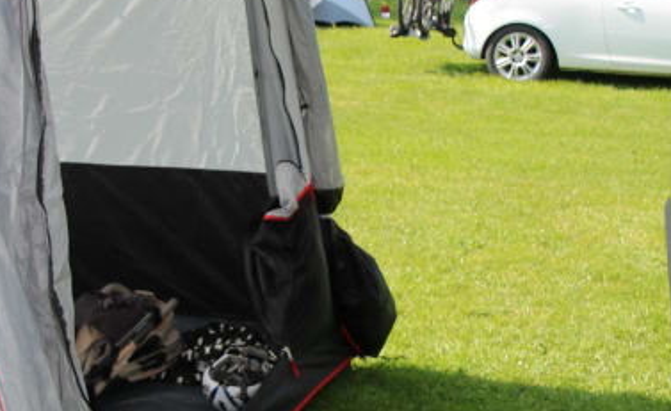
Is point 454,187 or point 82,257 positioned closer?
point 82,257

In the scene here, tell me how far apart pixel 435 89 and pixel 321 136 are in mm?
7077

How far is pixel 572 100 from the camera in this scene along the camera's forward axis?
422 inches

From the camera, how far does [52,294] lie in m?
2.66

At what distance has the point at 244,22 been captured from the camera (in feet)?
14.4

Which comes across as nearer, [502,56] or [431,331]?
[431,331]

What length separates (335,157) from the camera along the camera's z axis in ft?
14.0

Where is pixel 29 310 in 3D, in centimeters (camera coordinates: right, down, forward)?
(-67, 23, 257)

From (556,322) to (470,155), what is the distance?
337 cm

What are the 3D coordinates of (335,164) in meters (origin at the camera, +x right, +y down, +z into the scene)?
(0.00, -0.15, 4.29)

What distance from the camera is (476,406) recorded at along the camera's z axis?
4.24m

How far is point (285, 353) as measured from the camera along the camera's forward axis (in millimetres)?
3986

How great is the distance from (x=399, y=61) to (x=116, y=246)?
8.58 m

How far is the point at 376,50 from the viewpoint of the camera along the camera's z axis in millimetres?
14080

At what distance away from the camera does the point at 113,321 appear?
4.37 m

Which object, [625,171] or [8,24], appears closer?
[8,24]

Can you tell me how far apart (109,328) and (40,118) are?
1.84 metres

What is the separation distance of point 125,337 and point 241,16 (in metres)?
1.27

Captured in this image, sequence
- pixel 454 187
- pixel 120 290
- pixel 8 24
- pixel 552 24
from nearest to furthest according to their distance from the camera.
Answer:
pixel 8 24 → pixel 120 290 → pixel 454 187 → pixel 552 24

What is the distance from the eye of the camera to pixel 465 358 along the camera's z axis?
4.68 m

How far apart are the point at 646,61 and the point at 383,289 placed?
7.70m

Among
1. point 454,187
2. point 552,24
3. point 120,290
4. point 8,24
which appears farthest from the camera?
point 552,24

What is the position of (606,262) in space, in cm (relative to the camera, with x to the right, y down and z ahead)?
(138, 29, 592)
